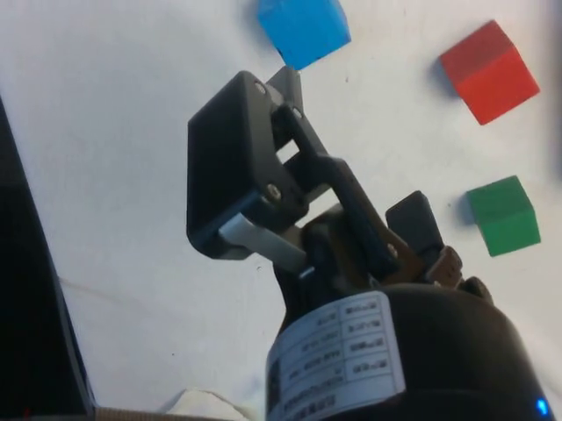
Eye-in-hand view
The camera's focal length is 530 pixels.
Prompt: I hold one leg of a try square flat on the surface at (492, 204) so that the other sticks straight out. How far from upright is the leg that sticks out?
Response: 85°.

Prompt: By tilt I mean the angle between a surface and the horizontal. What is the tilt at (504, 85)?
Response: 1°.

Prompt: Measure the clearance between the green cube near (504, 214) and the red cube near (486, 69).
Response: 11.0 cm.

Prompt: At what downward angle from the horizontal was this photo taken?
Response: 49°.

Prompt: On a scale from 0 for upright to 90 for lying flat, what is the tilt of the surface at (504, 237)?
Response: 87°.

